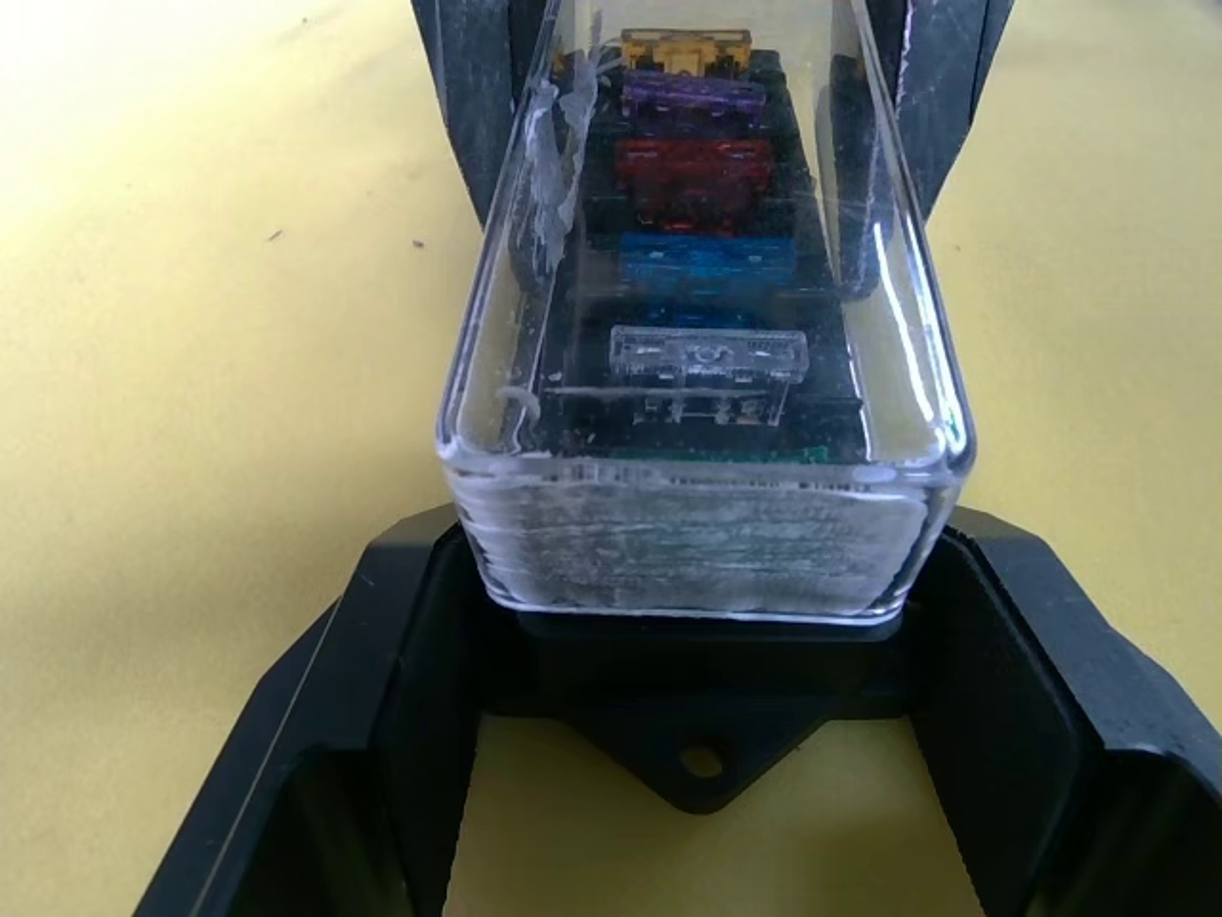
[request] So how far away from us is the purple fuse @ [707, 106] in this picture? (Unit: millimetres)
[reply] approx. 89 mm
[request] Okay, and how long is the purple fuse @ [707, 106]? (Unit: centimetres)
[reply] approx. 1.6 cm
